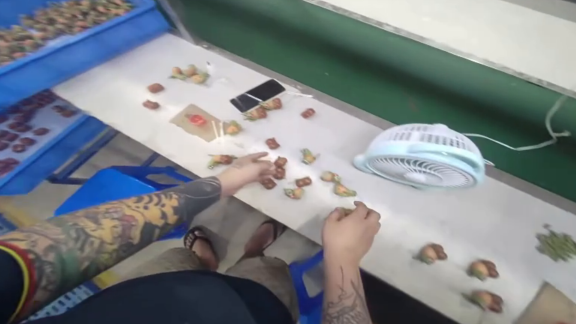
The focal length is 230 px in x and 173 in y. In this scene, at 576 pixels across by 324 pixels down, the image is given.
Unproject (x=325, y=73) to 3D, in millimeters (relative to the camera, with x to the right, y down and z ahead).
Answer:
(116, -360, 663)

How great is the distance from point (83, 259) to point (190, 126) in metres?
0.451

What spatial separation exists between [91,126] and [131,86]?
304 millimetres

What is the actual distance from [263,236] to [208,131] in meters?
0.844

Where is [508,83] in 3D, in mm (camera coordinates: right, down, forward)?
(694, -323, 652)

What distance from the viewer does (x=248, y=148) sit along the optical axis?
2.076 ft

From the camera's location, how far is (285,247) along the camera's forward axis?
4.115 feet

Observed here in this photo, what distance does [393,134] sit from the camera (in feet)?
1.468

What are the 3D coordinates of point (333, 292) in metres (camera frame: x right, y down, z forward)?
(0.068, 0.245, 0.389)

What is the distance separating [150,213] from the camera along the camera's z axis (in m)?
0.346

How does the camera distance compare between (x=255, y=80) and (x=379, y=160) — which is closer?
(x=379, y=160)

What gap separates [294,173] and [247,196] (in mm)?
138

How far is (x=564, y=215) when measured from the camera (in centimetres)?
58.0

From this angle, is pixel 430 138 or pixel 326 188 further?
pixel 326 188

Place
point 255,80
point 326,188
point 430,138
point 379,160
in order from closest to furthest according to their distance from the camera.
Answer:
1. point 430,138
2. point 379,160
3. point 326,188
4. point 255,80

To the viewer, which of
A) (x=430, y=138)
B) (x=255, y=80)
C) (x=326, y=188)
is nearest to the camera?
(x=430, y=138)

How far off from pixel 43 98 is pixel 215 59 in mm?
878

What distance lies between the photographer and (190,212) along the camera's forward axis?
41.1 centimetres

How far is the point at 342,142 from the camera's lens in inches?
23.90

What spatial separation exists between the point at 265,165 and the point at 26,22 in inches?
41.39

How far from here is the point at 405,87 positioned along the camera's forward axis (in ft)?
2.093

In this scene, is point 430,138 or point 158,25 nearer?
point 430,138

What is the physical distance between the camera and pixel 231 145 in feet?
2.099
